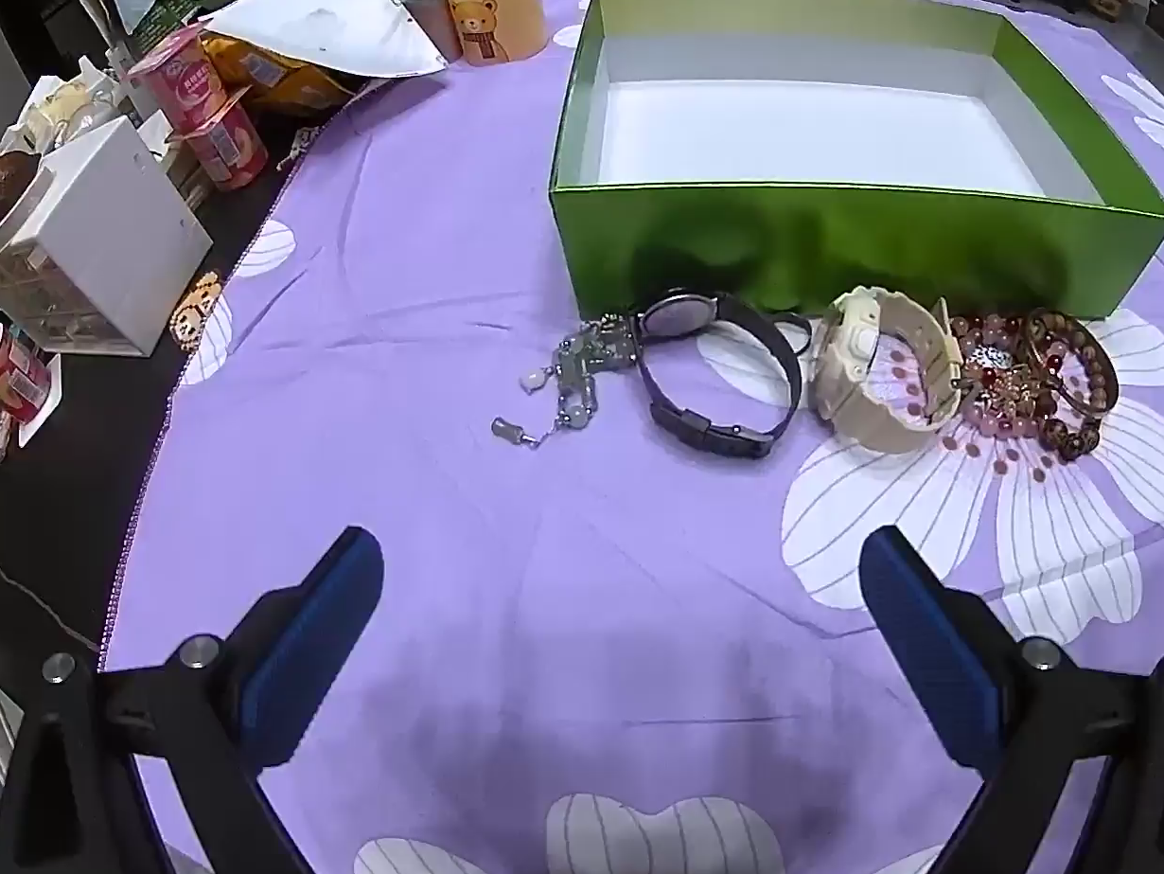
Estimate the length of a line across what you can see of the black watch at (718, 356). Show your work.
Actual size ≈ 6.2 cm
Edge pixels: (718, 294), (718, 454)
Size in the image = 454 - 294 = 160 px
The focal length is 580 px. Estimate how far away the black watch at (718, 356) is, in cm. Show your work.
Distance from the camera = focal length * actual size / size in the image = 580 * 6.2 / 160 = 22.5 cm
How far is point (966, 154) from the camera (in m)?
0.295
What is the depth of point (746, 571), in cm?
18.7
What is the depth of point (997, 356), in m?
0.217
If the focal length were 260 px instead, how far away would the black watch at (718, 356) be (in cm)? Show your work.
Distance from the camera = focal length * actual size / size in the image = 260 * 6.2 / 160 = 10.1 cm
